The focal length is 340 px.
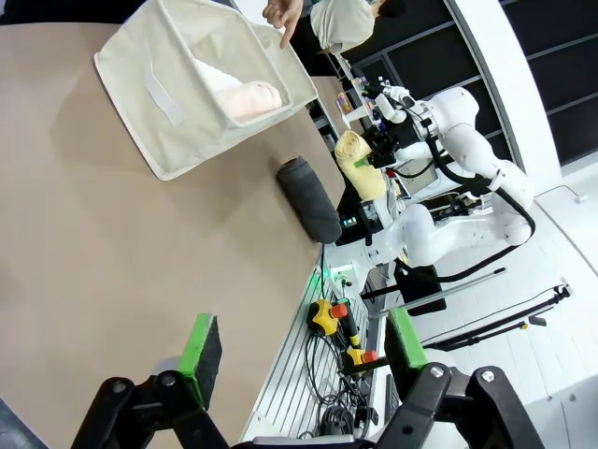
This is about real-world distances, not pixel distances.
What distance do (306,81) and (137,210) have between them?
64.5 centimetres

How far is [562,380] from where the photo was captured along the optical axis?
65.33 inches

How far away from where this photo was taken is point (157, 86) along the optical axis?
360mm

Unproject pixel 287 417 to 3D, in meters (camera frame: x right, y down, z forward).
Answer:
(-0.025, 0.409, 0.663)

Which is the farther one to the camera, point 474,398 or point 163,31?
point 163,31

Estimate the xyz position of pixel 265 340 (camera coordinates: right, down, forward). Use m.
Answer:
(-0.050, 0.167, 0.491)

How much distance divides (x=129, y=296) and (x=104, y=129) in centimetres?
20.5

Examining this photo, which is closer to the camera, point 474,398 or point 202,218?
point 474,398

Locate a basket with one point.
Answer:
[160,94]

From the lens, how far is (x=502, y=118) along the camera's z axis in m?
3.764

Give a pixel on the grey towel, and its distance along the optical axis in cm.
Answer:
(310, 198), 72.7 cm

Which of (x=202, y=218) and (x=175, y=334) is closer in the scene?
(x=175, y=334)

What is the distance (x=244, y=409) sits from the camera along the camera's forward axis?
15.30 inches

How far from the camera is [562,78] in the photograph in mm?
3109

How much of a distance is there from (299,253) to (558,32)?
4.731 meters

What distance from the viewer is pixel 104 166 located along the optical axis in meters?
0.344

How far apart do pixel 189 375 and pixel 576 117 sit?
508.1 centimetres

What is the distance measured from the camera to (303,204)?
73.3cm

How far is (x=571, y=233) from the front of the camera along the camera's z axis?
8.901 feet
